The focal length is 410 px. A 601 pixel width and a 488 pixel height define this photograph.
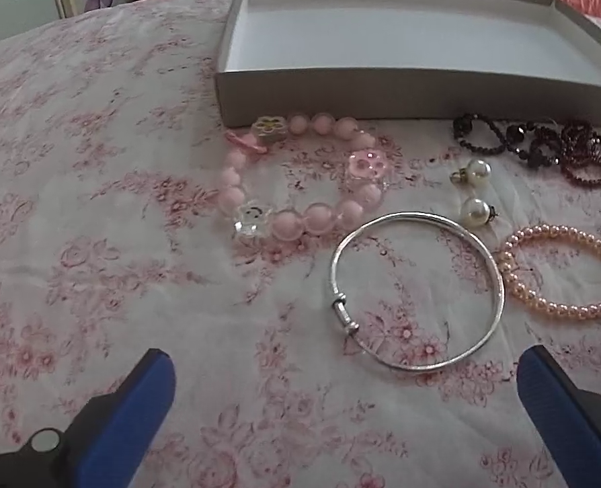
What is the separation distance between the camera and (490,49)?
0.922 feet

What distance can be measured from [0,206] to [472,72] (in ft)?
0.901

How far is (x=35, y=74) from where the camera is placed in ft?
0.966

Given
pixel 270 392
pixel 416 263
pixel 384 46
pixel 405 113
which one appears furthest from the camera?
pixel 384 46

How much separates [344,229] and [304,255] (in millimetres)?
21

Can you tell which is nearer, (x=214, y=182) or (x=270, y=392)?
(x=270, y=392)

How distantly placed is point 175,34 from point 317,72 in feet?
0.623

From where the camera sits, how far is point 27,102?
0.263 m

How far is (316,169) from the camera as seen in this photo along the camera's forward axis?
19.7 cm

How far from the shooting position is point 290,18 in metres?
0.312

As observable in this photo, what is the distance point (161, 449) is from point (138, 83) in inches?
9.31

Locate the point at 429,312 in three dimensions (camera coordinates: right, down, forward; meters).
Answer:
(0.048, 0.026, 0.147)

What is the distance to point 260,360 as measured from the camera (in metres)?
0.139

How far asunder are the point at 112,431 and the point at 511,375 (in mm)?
128

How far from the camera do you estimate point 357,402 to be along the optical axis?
0.128 meters

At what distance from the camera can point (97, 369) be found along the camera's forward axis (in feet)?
0.452

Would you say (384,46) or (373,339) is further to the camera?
(384,46)

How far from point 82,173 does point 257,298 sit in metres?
0.130

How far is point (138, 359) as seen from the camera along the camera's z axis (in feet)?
0.460

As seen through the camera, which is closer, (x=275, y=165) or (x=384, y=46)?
(x=275, y=165)

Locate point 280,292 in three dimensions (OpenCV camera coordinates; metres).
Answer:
(-0.008, 0.018, 0.156)

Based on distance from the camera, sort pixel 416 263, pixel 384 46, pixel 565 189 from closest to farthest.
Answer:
pixel 416 263
pixel 565 189
pixel 384 46

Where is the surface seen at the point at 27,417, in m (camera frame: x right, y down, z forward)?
(-0.108, 0.066, 0.124)
